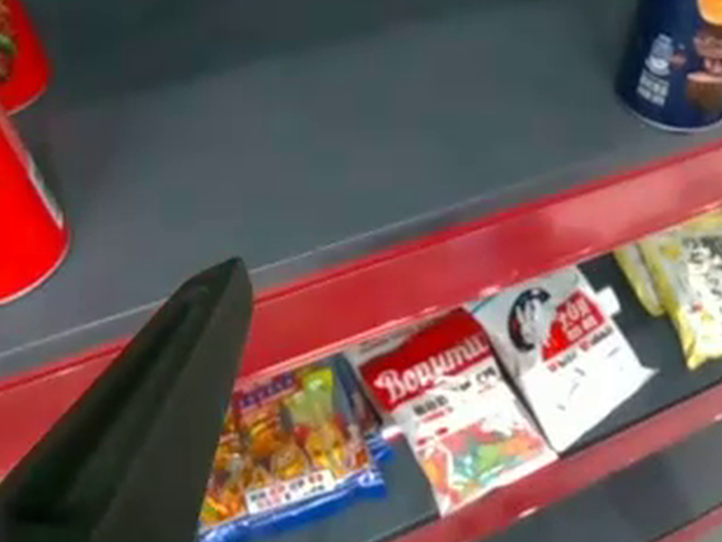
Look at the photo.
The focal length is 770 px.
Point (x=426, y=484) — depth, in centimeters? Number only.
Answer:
70.0
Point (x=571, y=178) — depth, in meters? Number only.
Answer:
0.369
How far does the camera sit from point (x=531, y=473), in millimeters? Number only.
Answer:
705
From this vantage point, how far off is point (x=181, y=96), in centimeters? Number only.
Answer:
42.2
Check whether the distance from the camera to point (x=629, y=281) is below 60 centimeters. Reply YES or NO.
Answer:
NO
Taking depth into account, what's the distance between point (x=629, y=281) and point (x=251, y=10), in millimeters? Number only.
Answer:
532
